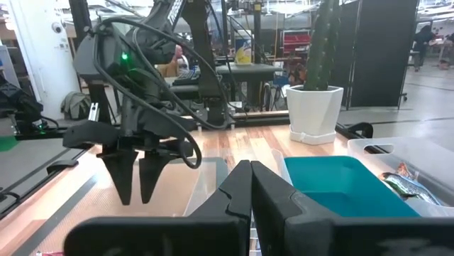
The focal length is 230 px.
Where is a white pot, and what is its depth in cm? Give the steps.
Pixel: (314, 105)
Opposite edges: (313, 144), (314, 91)
Size in the image = √((314 - 313)² + (144 - 91)²) = 53 px
Real size ≈ 14.1 cm
Depth = focal length · real size / size in the image = 230 · 14.1 / 53 = 61.2 cm
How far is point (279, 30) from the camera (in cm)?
306.5
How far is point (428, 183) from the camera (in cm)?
41.0
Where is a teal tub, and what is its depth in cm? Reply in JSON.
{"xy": [333, 178], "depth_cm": 40.4}
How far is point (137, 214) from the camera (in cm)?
37.1
